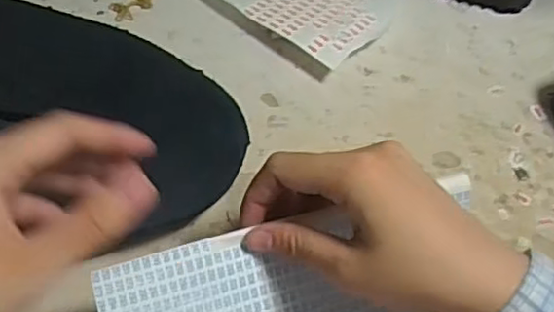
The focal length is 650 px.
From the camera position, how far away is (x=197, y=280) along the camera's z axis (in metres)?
0.312

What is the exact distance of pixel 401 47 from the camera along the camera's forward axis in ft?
1.539

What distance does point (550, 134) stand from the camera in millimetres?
443

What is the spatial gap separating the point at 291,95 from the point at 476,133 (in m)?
0.124

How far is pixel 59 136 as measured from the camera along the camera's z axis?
26.4 centimetres

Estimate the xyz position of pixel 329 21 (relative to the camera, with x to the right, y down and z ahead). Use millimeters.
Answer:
(37, -95, 459)

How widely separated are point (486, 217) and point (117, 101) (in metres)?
0.237

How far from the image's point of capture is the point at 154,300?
0.304 meters

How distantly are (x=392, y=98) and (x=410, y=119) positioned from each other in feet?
0.063

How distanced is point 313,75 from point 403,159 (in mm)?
164

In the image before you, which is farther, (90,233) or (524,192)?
(524,192)

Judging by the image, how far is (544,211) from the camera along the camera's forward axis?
0.411 metres

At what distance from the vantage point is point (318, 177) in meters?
0.292

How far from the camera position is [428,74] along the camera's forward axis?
0.459 metres

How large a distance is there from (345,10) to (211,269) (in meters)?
0.236

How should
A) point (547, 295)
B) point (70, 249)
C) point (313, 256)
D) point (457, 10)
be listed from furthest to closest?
point (457, 10)
point (313, 256)
point (547, 295)
point (70, 249)

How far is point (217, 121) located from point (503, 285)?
0.191m

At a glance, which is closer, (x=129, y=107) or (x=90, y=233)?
(x=90, y=233)

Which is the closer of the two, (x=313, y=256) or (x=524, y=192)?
(x=313, y=256)

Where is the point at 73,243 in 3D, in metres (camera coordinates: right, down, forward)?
(-0.077, 0.033, 0.242)

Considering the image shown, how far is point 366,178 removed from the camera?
286mm

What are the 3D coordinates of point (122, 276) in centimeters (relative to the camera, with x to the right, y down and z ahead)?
(-7.3, 5.7, 30.3)

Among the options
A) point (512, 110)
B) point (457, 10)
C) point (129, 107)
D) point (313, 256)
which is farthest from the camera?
point (457, 10)
